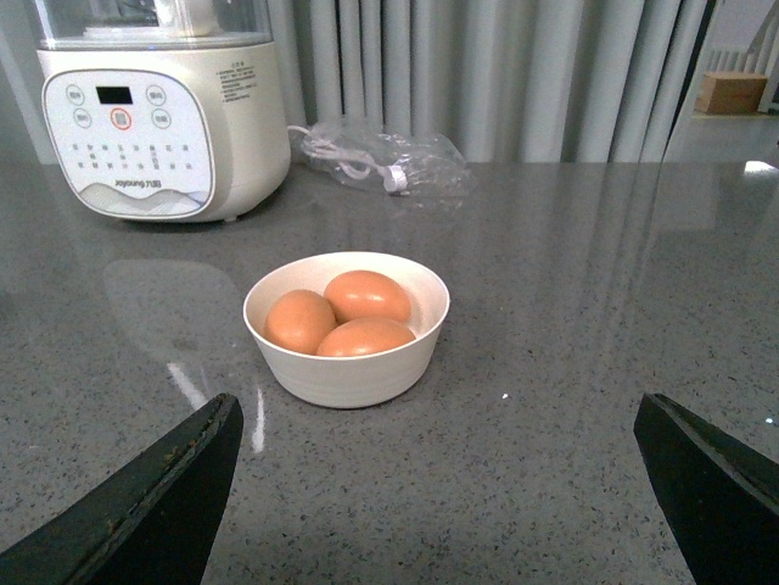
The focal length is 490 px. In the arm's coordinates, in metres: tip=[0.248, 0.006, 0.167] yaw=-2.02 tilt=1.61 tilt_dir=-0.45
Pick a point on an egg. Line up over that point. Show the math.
Egg: pixel (301, 317)
Spot straight below the gripper: below the picture
Offset right in the picture ≈ -0.061 m
Offset up in the picture ≈ 0.159 m
Picture right, in the arm's axes = (cos(yaw), sin(yaw)) = (cos(-2.02), sin(-2.02)) = (-0.434, -0.901)
Picture up, in the arm's axes = (-sin(yaw), cos(yaw)) = (0.901, -0.434)
Move = offset right × picture right + offset up × picture up = -0.061 × (-0.434, -0.901) + 0.159 × (0.901, -0.434) = (0.170, -0.014) m
Goal = tip + move = (0.248, 0.006) + (0.170, -0.014) = (0.418, -0.008) m
Distance to move = √(0.170² + (-0.014)²) = 0.171 m
Lined up already (within 0.02 m)? 0.171 ≥ 0.02, so no
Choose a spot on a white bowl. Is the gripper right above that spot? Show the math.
White bowl: pixel (363, 380)
Spot straight below the gripper: below the picture
Offset right in the picture ≈ -0.025 m
Offset up in the picture ≈ 0.120 m
Picture right, in the arm's axes = (cos(yaw), sin(yaw)) = (cos(-2.02), sin(-2.02)) = (-0.434, -0.901)
Picture up, in the arm's axes = (-sin(yaw), cos(yaw)) = (0.901, -0.434)
Move = offset right × picture right + offset up × picture up = -0.025 × (-0.434, -0.901) + 0.120 × (0.901, -0.434) = (0.119, -0.030) m
Goal = tip + move = (0.248, 0.006) + (0.119, -0.030) = (0.367, -0.024) m
Distance to move = √(0.119² + (-0.030)²) = 0.123 m
Lined up (within 0.02 m)? 0.123 ≥ 0.02, so no
